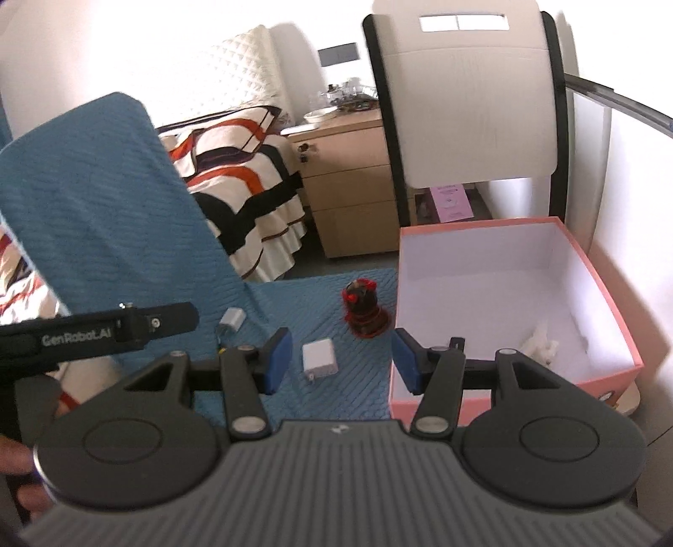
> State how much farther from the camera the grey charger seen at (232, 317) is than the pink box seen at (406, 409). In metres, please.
Depth difference is 0.322 m.
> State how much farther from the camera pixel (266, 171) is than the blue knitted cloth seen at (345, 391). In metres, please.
Depth difference is 0.581 m.
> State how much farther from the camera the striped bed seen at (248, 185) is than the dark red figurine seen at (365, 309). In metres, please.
Depth difference is 0.416 m.
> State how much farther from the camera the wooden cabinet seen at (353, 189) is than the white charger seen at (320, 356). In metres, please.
Depth difference is 0.674 m.
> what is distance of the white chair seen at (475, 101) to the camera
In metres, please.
0.431 m from the camera.
